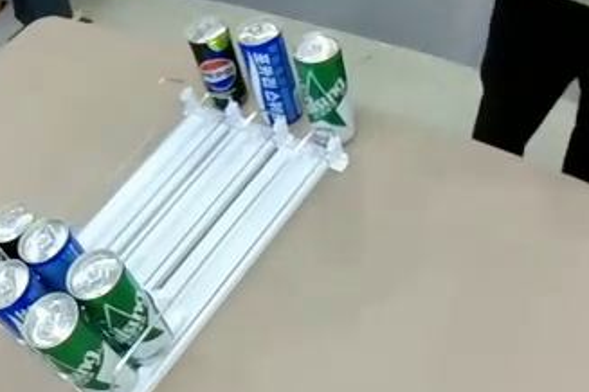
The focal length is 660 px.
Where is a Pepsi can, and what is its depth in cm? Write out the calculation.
Location: (211, 40)
Endpoints: (203, 20), (230, 101)
Size in the image = sqrt((230 - 203)**2 + (101 - 20)**2) = 85 px
True size ~ 10.6 cm
Distance = focal length * true size / size in the image = 660 * 10.6 / 85 = 82.3 cm
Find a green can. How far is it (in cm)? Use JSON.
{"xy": [319, 60], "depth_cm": 65.2}
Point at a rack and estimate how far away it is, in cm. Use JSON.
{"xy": [222, 184], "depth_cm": 75.4}
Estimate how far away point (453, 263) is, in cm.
62.6
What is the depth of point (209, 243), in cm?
71.0
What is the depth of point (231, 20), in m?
2.469
